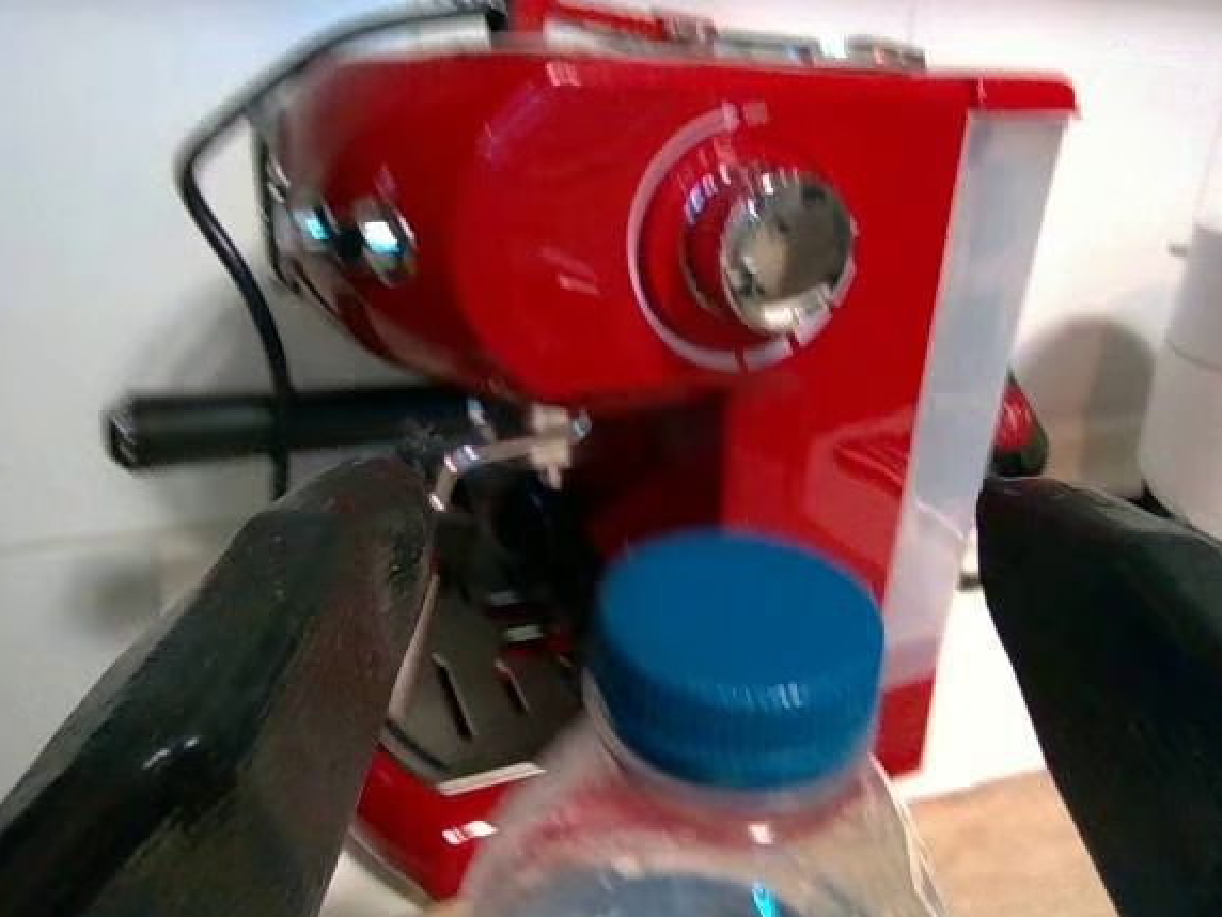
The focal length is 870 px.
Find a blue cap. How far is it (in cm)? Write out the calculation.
Pixel: (733, 633)
Endpoints: (590, 643), (878, 681)
Span in pixels = √((878 - 590)² + (681 - 643)²) = 290 px
Physical span ≈ 2.9 cm
Depth = focal length · physical span / span in pixels = 870 · 2.9 / 290 = 8.7 cm
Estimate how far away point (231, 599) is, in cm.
6.6
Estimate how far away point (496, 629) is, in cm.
37.5
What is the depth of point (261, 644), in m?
0.06
